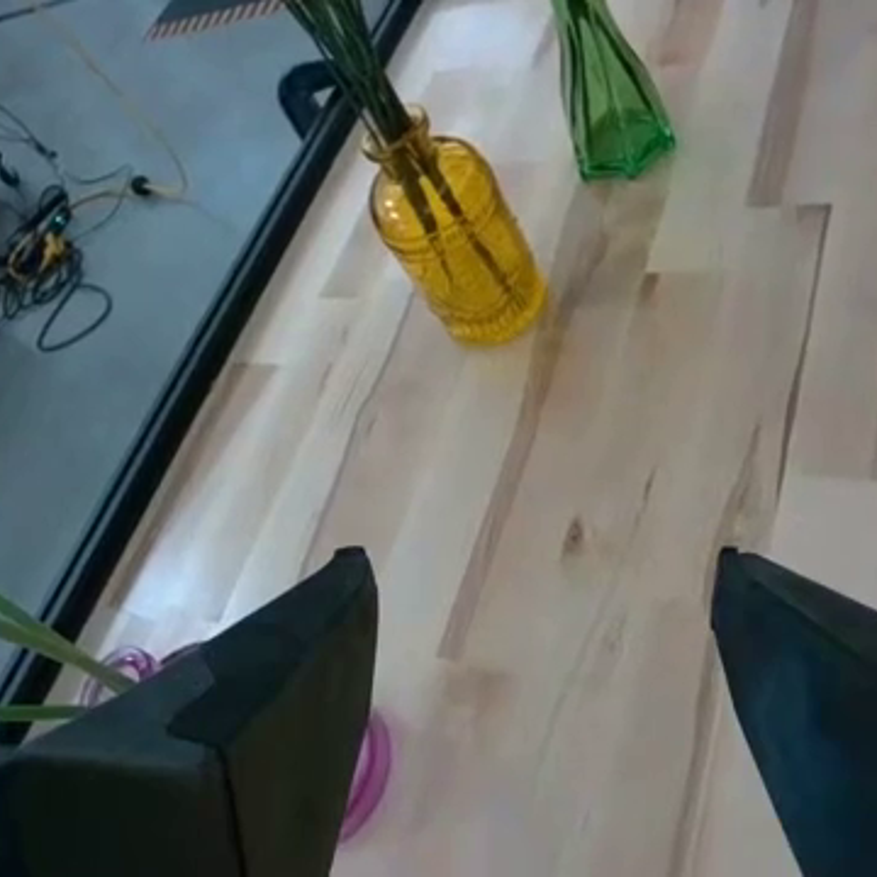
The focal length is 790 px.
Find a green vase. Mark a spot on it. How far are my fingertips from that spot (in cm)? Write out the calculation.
Where the fingertips would meet: at (550, 583), depth ≈ 11.0 cm
Green vase: at (619, 123), depth ≈ 44.5 cm
Ahead = object depth - fingertip depth = 44.5 - 11.0 = 33.5 cm
Right of the fingertips ≈ 7.1 cm
Down from the fingertips ≈ -20.1 cm
Straight-line distance = √(ahead² + right² + down²) = √(33.5² + 7.1² + (-20.1)²) = 39.7 cm
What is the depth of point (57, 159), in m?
3.015
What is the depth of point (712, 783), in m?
0.285
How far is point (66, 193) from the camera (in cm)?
282.9
